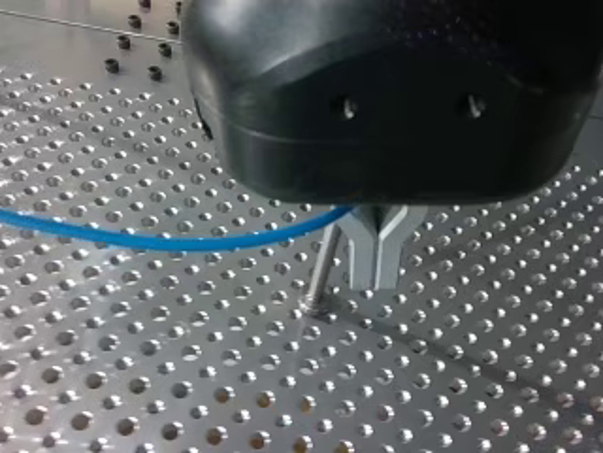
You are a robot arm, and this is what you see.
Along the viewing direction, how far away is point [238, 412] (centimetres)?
Somewhere near 27.6 cm.

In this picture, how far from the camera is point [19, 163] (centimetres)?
Point [19, 163] sits about 35.4 cm away.

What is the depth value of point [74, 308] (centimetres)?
That's 29.9 cm.

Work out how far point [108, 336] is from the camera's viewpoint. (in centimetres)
Maybe 29.1 cm.

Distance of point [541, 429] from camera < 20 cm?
no

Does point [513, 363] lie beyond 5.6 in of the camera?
yes

